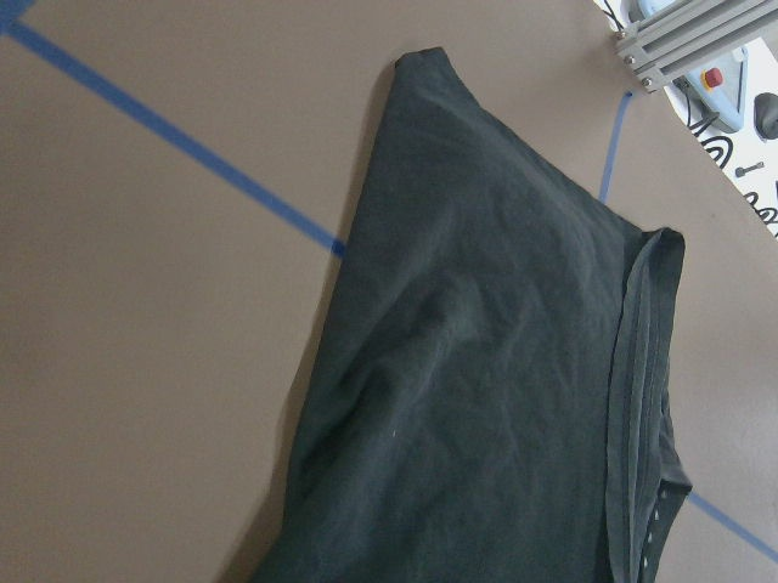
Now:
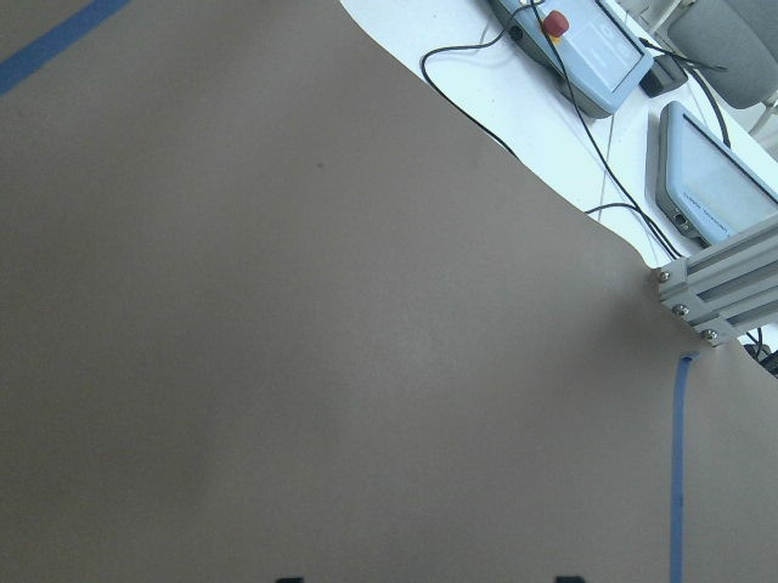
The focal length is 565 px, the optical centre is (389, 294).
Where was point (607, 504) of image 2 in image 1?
[565, 153]
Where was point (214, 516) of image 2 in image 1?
[363, 77]
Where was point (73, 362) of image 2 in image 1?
out of view
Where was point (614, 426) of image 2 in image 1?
[575, 116]
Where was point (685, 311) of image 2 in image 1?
[632, 61]
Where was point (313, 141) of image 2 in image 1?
out of view
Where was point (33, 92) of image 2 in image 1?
out of view
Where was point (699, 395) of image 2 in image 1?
[633, 120]
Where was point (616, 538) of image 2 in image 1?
[568, 171]
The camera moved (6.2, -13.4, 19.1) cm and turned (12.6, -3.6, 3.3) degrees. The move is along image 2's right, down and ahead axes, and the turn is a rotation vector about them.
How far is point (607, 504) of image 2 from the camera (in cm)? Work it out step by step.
In image 1: (565, 153)
Lens distortion: small
Without the rotation = (565, 153) rotated by (-12.6, 3.6, -3.3) degrees = (594, 268)
Disparity in y = 268 - 504 = -236 px
Pixels from centre = 268 - 294 = -26 px
Depth = (focal length * move down - pixels from centre * move ahead) / disparity = (565 * (-13.4) - (-26) * 19.1) / (-236) = (-7571 - (-496.6)) / (-236) = -7074.4 / (-236) = 30.0 cm
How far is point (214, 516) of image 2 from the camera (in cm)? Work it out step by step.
In image 1: (363, 77)
Lens distortion: small
Without the rotation = (363, 77) rotated by (-12.6, 3.6, -3.3) degrees = (391, 211)
Disparity in y = 211 - 516 = -305 px
Pixels from centre = 211 - 294 = -83 px
Depth = (focal length * move down - pixels from centre * move ahead) / disparity = (565 * (-13.4) - (-83) * 19.1) / (-305) = (-7571 - (-1585.3)) / (-305) = -5985.7 / (-305) = 19.6 cm
